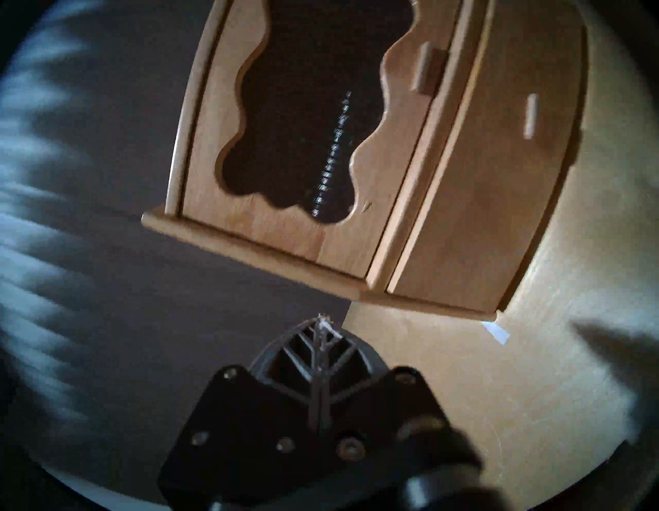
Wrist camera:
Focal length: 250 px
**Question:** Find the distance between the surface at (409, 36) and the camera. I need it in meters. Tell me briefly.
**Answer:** In camera coordinates, the surface at (409, 36) has a depth of 0.176 m.

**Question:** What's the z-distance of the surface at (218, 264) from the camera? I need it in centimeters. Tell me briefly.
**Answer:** The camera sees the surface at (218, 264) at a depth of 105.5 cm.

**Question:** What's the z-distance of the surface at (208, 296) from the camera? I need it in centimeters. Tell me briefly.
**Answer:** The camera is separated from the surface at (208, 296) by 109.8 cm.

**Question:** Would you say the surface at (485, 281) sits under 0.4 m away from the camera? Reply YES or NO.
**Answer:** YES

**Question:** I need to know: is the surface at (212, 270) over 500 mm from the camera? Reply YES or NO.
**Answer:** YES

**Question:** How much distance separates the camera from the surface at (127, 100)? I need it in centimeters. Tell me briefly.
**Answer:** The estimated depth of the surface at (127, 100) from the camera is 80.8 cm.

